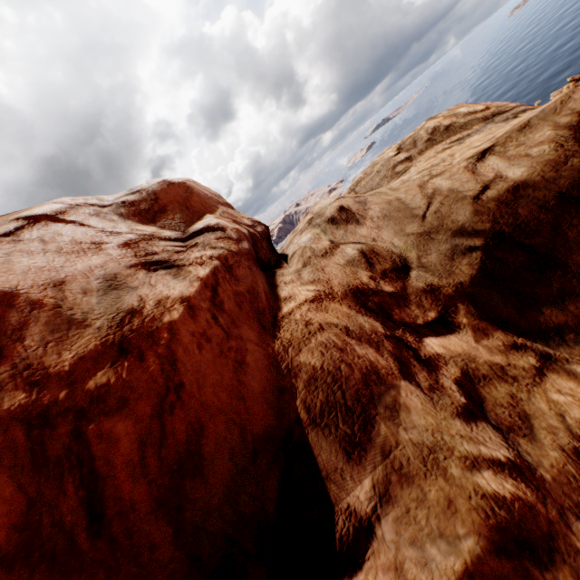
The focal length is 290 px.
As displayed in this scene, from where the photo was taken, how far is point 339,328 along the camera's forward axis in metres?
4.43

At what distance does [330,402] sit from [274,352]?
1.06 meters

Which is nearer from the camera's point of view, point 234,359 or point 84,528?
point 84,528

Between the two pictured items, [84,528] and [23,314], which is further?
[23,314]

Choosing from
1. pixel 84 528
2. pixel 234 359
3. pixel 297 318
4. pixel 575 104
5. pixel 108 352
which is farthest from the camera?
pixel 575 104

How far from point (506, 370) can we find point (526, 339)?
0.79 metres

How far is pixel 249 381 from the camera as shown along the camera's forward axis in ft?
12.1

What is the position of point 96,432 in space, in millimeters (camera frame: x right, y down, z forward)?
(-1603, 1182, 2402)

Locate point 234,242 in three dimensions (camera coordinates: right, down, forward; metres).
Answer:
(-1.08, -0.92, 5.61)

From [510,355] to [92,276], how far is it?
601 centimetres

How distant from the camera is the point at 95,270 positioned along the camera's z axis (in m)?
4.02

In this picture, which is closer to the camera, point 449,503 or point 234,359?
point 449,503

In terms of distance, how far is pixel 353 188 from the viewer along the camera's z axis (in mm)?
11367

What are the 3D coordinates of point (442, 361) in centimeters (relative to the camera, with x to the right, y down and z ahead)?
(224, 104, 425)

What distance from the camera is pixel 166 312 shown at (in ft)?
11.5

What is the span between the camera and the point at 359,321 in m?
4.79

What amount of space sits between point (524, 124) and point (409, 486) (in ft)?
21.5

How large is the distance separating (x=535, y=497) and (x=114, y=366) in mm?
4193

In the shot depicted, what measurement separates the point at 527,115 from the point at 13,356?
934 cm

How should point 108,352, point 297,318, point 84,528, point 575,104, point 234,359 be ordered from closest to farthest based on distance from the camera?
point 84,528 < point 108,352 < point 234,359 < point 297,318 < point 575,104

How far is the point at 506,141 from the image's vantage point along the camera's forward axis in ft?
18.3

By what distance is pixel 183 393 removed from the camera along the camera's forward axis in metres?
3.05

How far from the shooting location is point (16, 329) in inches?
116
